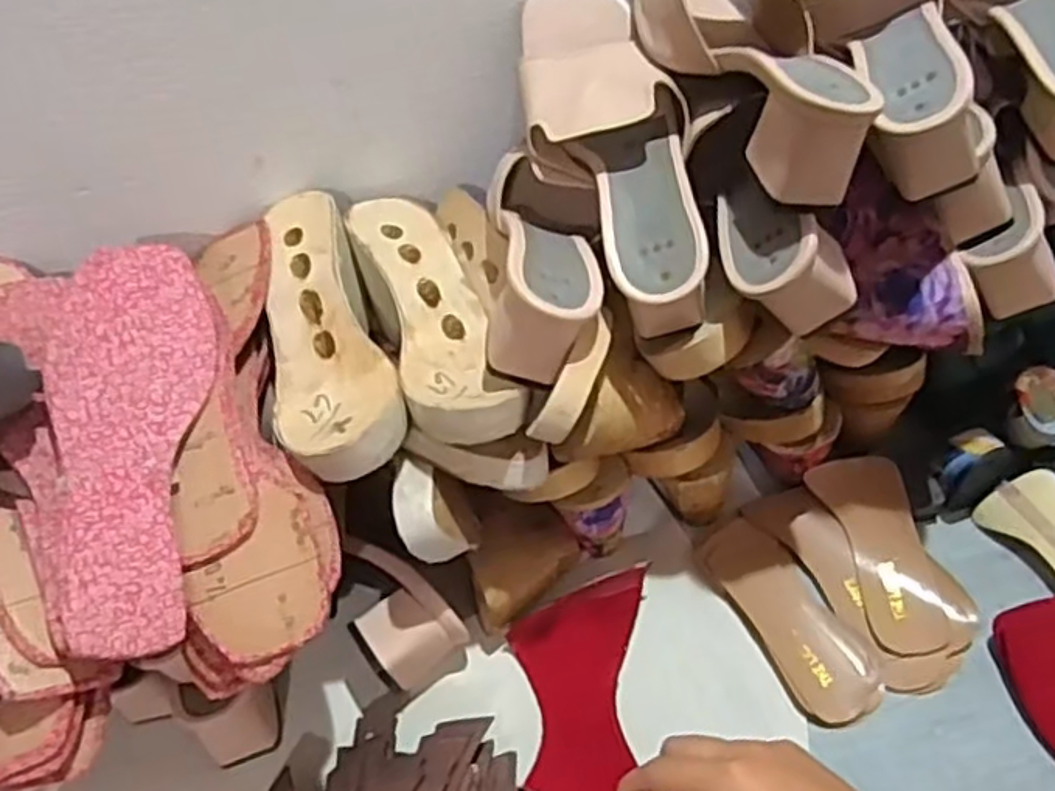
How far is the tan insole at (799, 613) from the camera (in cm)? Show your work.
Edge pixels: (723, 524), (861, 719)
Actual size ≈ 16.8 cm
Size in pixels = √((861 - 723)² + (719 - 524)²) = 239 px
Focal length ≈ 910 px
Depth = focal length · actual size / size in pixels = 910 · 16.8 / 239 = 64.0 cm
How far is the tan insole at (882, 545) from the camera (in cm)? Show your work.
Edge pixels: (851, 459), (938, 652)
Actual size ≈ 15.5 cm
Size in pixels = √((938 - 851)² + (652 - 459)²) = 212 px
Depth = focal length · actual size / size in pixels = 910 · 15.5 / 212 = 66.5 cm
